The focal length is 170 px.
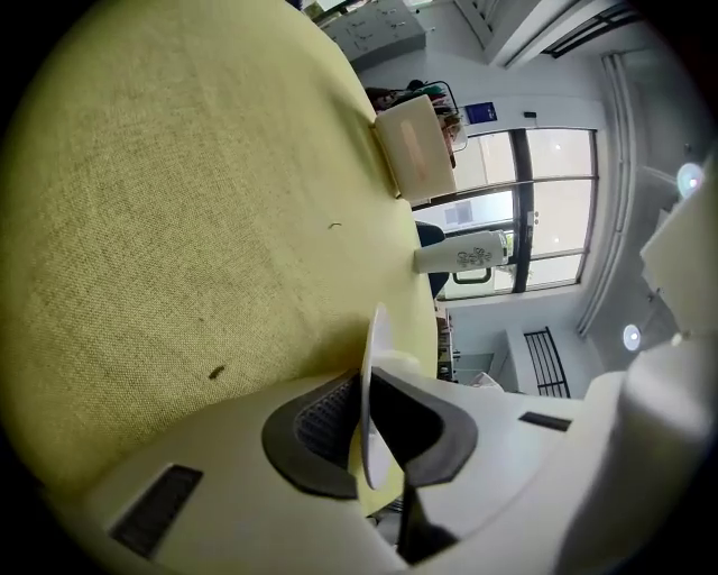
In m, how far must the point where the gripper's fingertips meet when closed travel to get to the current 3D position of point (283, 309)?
0.07

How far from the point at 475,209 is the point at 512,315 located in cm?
288.6

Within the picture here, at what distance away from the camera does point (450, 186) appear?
29.4 cm

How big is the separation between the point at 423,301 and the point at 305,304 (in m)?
0.45

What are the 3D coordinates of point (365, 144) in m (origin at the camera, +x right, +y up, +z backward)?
(0.006, 0.237, -0.236)

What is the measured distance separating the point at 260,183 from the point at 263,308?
0.07m

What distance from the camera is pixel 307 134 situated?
11.5 cm

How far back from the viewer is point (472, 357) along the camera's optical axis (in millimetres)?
4886

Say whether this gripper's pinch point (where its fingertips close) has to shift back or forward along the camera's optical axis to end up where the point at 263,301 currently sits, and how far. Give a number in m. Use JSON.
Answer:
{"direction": "back", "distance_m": 0.033}

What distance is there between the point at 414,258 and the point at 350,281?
33.2cm

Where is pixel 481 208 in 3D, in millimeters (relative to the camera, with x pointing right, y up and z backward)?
(2265, 1463, -2649)

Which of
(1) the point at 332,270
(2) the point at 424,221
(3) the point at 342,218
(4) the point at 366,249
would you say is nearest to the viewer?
(1) the point at 332,270

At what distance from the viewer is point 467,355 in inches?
192.47

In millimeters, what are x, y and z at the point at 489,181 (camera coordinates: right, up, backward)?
(2258, 1845, -2293)

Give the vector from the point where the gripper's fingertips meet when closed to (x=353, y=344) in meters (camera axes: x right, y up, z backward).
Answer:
(-0.015, 0.001, -0.037)

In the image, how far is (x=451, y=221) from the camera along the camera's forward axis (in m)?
3.01

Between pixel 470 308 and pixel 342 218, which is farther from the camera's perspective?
pixel 470 308

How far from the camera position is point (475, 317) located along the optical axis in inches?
153.32

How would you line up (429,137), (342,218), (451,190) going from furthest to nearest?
(451,190) > (429,137) > (342,218)

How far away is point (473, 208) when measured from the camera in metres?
2.70

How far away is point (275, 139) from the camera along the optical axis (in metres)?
0.09

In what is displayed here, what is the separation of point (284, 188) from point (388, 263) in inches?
7.18

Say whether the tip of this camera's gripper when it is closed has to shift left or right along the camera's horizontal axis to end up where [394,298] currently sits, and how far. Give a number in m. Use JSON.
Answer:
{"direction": "right", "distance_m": 0.042}

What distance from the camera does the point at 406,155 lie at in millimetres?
281

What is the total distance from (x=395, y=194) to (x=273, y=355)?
38.6cm

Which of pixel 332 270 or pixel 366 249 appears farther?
pixel 366 249

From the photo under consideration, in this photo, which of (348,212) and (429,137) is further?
(429,137)
